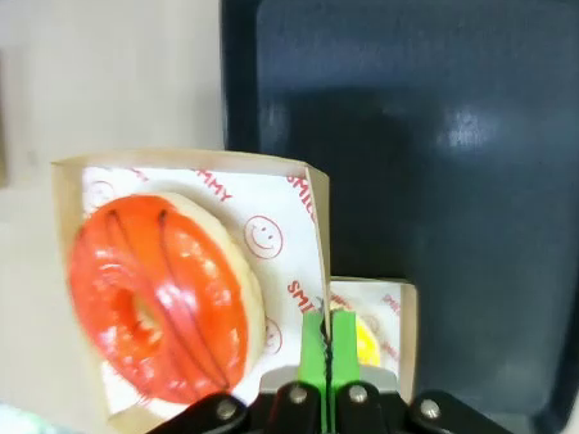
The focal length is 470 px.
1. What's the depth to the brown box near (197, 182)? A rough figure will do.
0.16 m.
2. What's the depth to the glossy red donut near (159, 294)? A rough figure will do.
0.15 m.
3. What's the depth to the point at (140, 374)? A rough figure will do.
0.16 m.
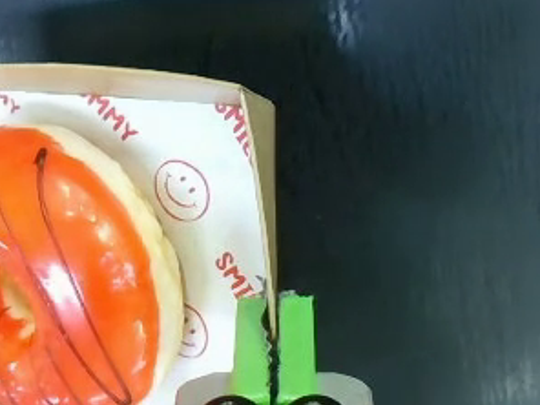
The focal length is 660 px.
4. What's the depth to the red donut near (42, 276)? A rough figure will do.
0.15 m.
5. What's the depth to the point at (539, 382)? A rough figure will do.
0.26 m.
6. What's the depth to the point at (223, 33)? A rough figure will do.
0.22 m.
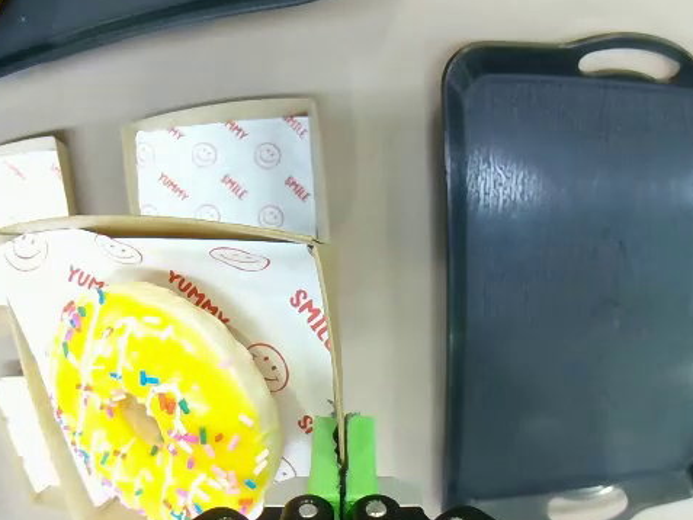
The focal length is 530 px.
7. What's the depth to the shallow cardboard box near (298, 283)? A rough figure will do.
0.14 m.
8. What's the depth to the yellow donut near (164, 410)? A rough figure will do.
0.14 m.
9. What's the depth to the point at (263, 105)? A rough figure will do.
0.34 m.
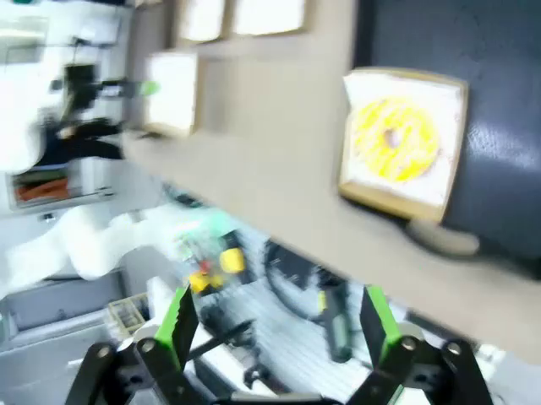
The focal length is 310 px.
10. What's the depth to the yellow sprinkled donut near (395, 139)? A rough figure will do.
0.29 m.
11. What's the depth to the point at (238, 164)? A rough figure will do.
0.53 m.
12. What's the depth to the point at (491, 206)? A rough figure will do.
0.26 m.
